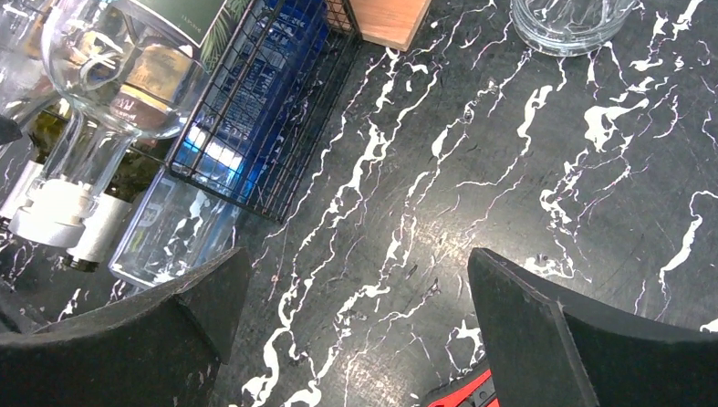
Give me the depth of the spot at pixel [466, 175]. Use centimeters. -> Roughly 33.6 cm.
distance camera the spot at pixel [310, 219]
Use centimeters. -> Depth: 35.9 cm.
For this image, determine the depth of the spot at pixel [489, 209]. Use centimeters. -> I'd say 32.5 cm.
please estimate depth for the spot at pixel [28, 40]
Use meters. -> Looks like 0.260 m.
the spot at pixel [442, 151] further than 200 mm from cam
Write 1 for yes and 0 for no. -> 1
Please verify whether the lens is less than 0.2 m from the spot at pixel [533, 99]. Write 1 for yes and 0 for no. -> 0
